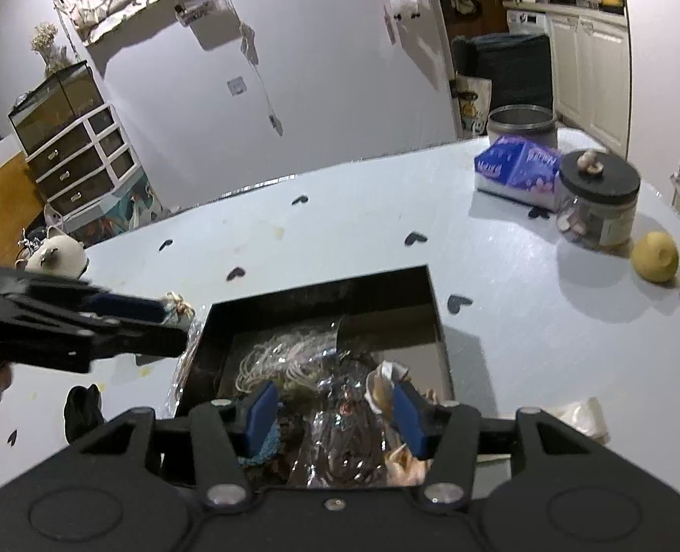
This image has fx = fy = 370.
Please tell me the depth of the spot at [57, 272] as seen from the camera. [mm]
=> 602 millimetres.
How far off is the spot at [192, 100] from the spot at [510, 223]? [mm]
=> 1139 millimetres.
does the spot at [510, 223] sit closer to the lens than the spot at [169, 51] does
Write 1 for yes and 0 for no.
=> 1
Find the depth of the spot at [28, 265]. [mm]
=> 562 millimetres.
